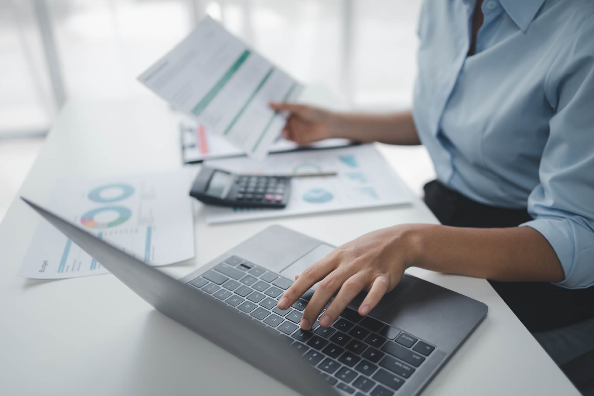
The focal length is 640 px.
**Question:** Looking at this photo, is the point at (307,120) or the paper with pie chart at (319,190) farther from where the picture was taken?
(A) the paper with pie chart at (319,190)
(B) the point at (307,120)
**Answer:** (B) the point at (307,120)

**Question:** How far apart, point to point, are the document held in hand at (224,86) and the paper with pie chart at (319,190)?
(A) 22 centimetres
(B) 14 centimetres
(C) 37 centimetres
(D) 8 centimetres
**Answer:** (A) 22 centimetres

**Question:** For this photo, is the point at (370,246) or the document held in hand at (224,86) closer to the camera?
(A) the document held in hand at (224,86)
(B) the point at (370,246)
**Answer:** (B) the point at (370,246)

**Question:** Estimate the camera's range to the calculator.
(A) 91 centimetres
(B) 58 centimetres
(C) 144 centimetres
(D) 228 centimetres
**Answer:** (A) 91 centimetres

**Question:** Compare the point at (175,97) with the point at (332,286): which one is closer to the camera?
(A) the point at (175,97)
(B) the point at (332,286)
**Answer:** (B) the point at (332,286)

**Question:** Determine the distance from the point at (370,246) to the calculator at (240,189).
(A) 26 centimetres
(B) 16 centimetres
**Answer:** (A) 26 centimetres

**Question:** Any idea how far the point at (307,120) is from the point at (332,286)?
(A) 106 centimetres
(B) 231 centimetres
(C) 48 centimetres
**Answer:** (C) 48 centimetres

